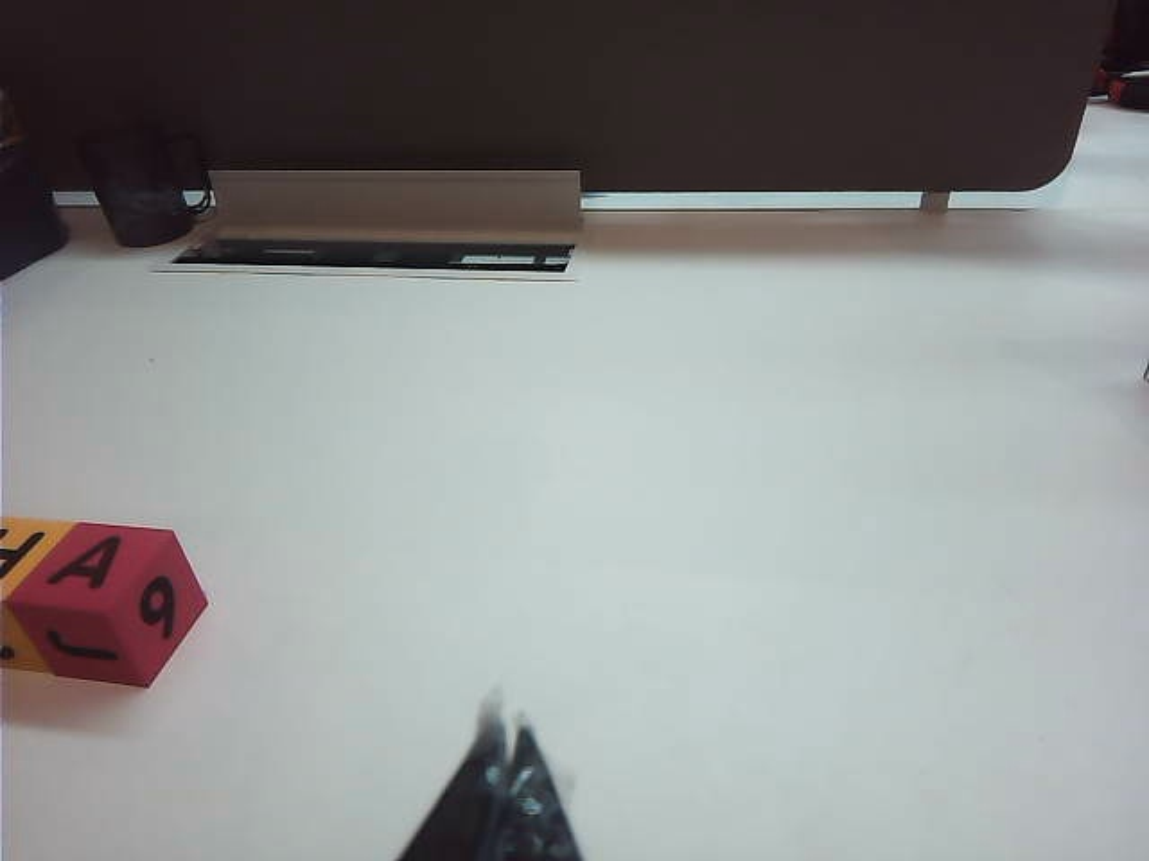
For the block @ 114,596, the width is 7 cm.
